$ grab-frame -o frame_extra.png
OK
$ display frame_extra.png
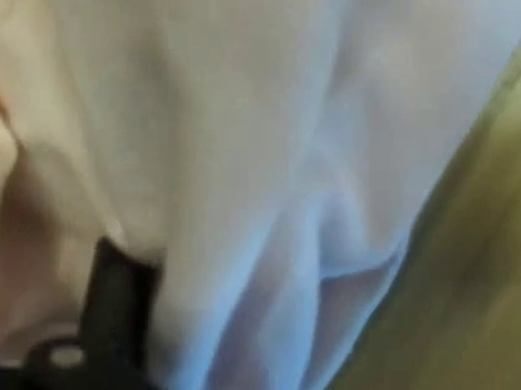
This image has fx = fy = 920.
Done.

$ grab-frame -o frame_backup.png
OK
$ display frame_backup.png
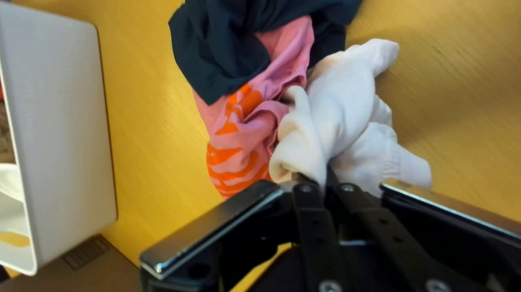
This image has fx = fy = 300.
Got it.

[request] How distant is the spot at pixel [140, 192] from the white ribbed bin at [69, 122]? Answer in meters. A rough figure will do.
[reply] 0.17 meters.
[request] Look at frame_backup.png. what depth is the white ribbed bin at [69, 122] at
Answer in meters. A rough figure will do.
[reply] 0.48 meters.
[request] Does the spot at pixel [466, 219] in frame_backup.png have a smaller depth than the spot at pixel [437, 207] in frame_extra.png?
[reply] Yes.
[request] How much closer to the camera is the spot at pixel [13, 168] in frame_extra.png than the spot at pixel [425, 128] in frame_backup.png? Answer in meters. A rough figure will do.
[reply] 0.19 meters.
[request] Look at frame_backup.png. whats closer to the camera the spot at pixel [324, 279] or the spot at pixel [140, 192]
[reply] The spot at pixel [324, 279].
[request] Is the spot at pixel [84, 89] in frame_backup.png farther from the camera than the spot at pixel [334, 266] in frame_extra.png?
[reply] Yes.
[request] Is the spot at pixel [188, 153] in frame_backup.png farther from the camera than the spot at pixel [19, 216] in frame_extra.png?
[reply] Yes.
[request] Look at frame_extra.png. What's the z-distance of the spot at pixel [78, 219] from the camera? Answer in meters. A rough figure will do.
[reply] 0.15 meters.
